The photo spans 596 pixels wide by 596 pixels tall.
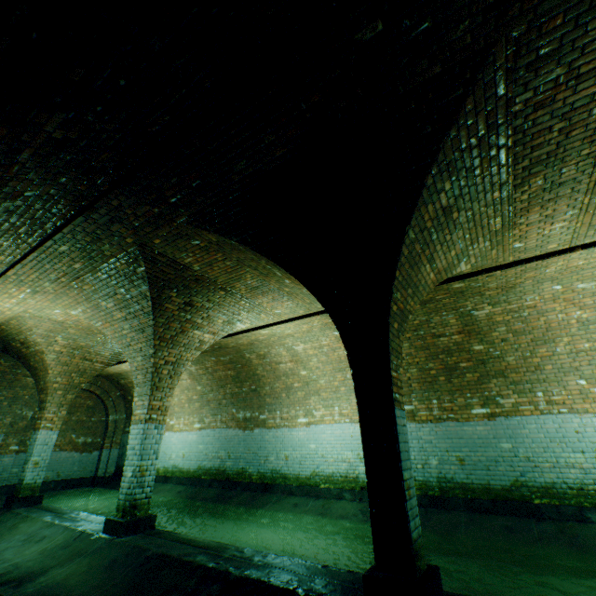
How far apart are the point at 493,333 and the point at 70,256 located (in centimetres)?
875

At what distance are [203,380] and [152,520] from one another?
255 inches

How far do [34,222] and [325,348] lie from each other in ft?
23.3

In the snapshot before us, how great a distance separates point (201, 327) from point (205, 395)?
6.34 m

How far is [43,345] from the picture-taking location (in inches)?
324

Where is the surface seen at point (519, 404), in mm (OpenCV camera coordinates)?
(5021, 2421, 6766)

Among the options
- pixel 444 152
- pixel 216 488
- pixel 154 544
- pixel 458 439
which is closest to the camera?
pixel 444 152

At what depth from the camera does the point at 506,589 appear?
13.8ft

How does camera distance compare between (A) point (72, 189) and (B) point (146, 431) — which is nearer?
(A) point (72, 189)

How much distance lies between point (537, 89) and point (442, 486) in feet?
25.5

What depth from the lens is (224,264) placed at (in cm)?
543

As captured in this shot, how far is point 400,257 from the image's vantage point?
3699 millimetres

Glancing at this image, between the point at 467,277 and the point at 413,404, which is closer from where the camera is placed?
the point at 467,277

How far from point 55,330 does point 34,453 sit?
11.4 ft

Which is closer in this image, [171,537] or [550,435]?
[171,537]

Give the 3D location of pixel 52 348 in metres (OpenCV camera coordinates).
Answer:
(-6.92, 1.43, 8.41)

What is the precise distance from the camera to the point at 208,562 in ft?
13.2

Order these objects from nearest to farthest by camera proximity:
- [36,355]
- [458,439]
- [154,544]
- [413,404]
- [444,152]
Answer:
[444,152], [154,544], [458,439], [413,404], [36,355]

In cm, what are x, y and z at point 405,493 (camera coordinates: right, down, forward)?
(115, 209, 319)

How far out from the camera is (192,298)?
619cm

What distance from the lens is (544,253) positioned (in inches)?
206

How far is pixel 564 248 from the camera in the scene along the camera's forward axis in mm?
5102

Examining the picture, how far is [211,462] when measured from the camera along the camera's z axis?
1099cm
